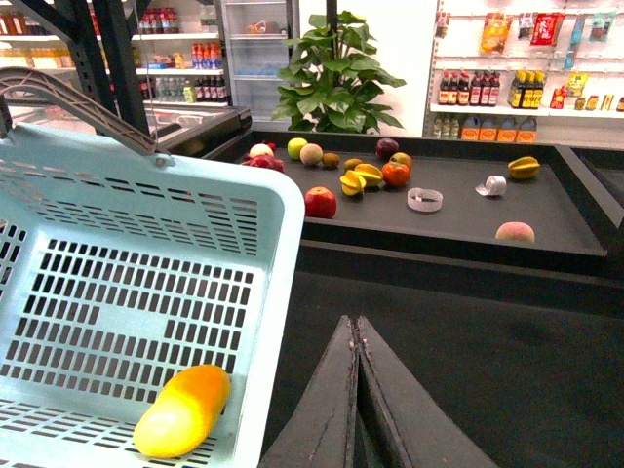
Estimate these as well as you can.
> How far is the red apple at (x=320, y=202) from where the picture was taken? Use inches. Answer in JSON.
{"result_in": 39.9}
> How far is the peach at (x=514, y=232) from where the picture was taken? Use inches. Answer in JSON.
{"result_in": 34.5}
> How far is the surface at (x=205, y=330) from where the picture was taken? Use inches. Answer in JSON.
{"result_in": 19.3}
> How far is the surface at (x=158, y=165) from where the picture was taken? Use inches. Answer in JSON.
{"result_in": 12.6}
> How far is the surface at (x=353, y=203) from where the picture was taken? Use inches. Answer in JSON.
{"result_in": 44.1}
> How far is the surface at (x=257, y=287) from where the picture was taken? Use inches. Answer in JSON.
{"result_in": 19.6}
